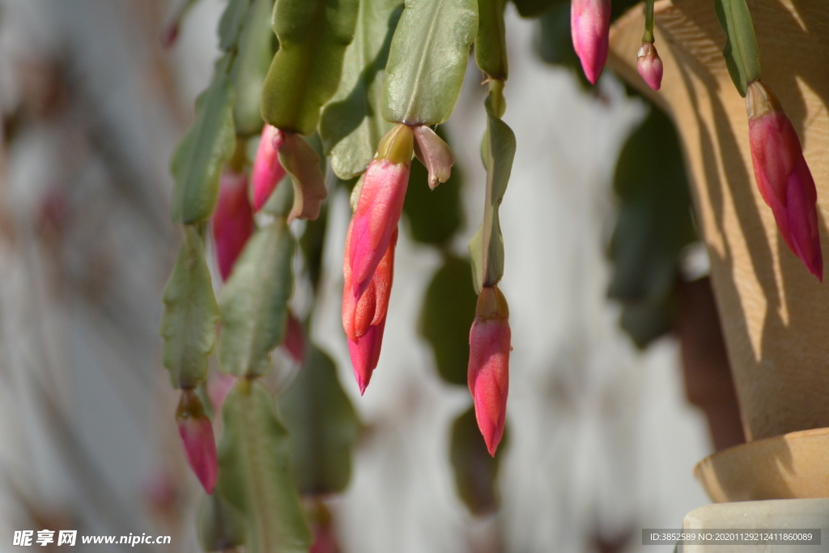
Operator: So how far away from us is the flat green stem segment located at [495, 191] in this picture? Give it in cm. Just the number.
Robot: 24.6
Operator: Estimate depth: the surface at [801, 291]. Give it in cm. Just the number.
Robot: 27.2
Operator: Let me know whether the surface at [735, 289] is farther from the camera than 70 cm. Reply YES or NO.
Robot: NO
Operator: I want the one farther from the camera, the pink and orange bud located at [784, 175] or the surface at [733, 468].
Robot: surface at [733, 468]
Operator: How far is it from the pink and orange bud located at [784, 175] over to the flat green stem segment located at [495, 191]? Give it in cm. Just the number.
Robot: 6.0
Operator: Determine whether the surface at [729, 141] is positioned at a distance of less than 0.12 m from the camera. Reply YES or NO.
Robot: NO
